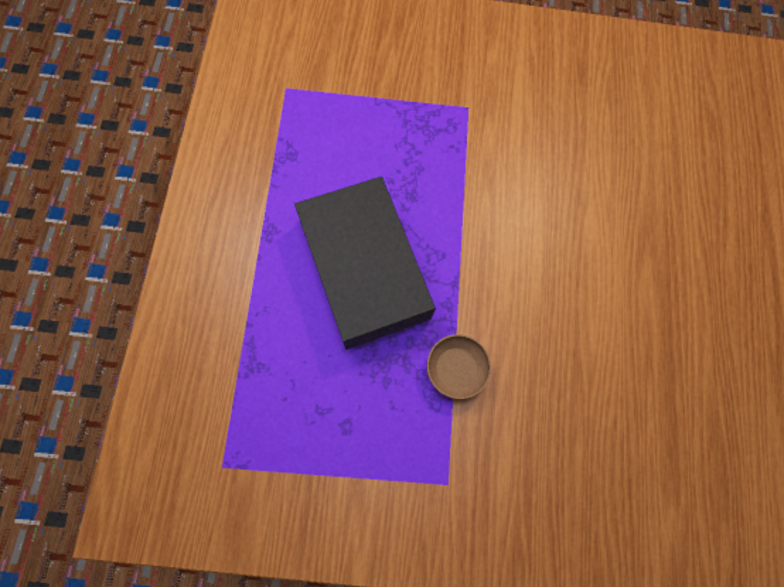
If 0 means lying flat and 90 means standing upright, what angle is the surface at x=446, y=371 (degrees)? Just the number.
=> 1
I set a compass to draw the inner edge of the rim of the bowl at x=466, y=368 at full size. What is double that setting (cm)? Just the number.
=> 9
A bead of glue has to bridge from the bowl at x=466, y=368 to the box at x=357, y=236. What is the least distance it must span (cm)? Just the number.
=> 4
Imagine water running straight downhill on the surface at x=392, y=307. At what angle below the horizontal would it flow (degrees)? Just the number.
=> 0
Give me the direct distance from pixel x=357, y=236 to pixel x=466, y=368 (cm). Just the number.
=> 25
